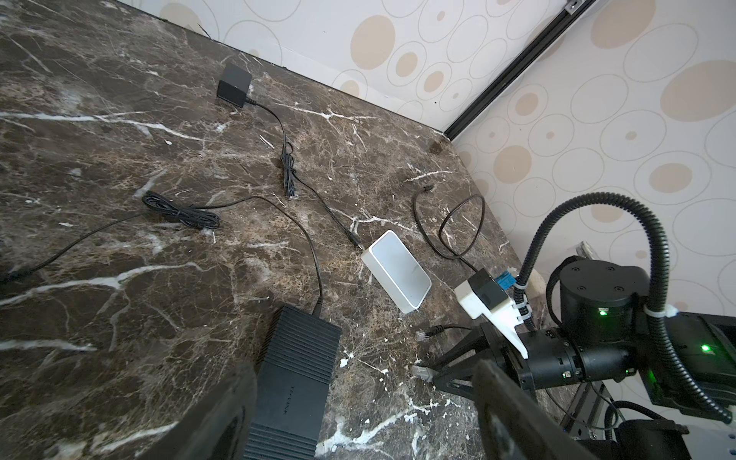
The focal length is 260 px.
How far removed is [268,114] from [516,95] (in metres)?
0.721

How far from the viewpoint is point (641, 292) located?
228 millimetres

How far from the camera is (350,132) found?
1.688 ft

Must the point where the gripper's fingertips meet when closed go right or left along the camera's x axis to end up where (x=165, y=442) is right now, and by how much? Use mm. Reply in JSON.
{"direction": "left", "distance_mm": 46}

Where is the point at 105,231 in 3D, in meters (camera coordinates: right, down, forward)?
(-0.219, 0.001, 0.218)

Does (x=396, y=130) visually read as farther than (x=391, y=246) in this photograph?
Yes

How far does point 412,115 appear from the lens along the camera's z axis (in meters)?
0.780

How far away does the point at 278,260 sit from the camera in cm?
29.6

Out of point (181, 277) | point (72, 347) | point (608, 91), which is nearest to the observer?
point (72, 347)

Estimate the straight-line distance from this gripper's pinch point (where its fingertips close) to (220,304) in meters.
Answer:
0.199

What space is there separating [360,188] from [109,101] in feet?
1.054

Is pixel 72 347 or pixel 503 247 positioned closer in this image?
pixel 72 347

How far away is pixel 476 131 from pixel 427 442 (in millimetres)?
820

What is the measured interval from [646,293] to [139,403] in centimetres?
41.4

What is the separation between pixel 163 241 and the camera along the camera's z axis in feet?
0.784

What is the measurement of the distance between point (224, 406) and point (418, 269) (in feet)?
1.123

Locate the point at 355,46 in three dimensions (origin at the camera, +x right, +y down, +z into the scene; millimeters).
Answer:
(-19, -364, 550)

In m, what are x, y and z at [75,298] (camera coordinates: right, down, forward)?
(-0.212, 0.047, 0.189)

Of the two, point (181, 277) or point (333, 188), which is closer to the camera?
point (181, 277)

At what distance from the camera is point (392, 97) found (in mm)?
696

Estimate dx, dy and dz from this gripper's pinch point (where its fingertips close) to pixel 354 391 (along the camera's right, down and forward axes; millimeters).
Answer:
(-10, 110, 179)

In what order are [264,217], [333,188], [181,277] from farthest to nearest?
[333,188]
[264,217]
[181,277]

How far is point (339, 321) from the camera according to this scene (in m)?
0.303

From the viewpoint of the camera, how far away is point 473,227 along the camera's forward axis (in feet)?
2.049

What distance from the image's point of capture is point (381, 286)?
365 millimetres

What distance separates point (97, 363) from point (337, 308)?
20.2cm

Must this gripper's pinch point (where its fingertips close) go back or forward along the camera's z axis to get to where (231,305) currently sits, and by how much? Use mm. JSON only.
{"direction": "forward", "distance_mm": 152}
